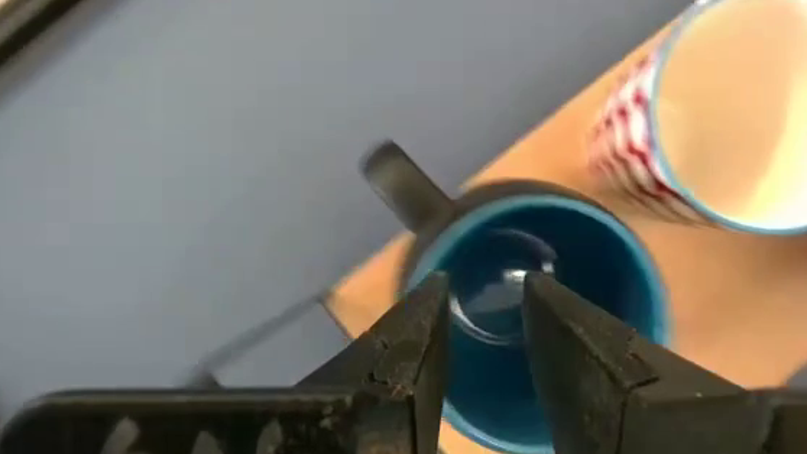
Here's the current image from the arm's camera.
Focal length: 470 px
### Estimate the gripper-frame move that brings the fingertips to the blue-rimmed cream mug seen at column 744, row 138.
It's 102 mm to the right, 21 mm up and 76 mm forward.

